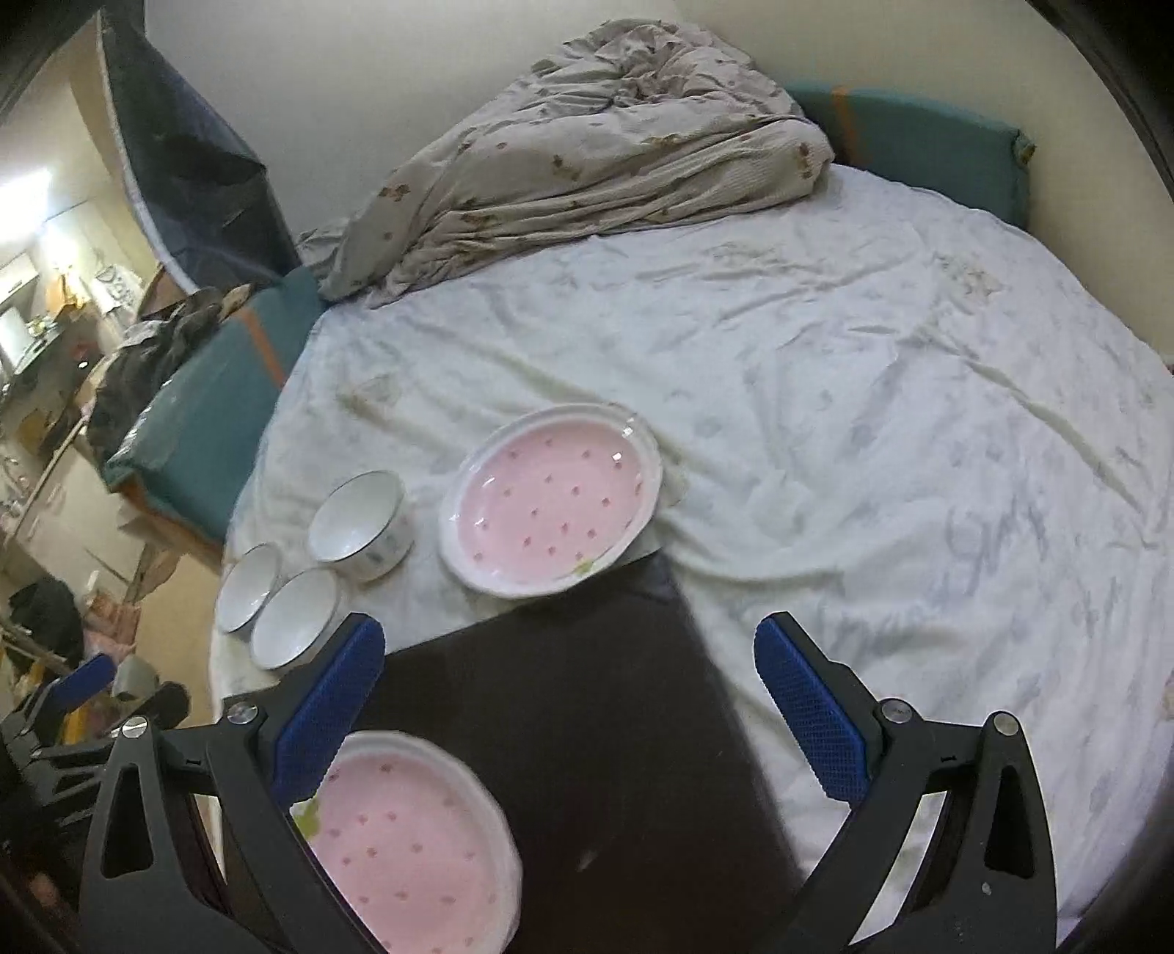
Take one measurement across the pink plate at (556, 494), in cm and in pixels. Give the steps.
True size: about 19.9 cm
Edges: (444, 556), (655, 443)
Size in pixels = sqrt((655 - 444)^2 + (556 - 443)^2) = 239 px
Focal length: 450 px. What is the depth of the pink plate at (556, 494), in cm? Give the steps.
Distance from the camera = focal length * true size / size in pixels = 450 * 19.9 / 239 = 37.5 cm
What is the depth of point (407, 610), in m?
0.365
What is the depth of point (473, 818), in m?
0.209
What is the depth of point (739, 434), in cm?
34.8
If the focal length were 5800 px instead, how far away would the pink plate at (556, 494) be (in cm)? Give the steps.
Distance from the camera = focal length * true size / size in pixels = 5800 * 19.9 / 239 = 482.9 cm
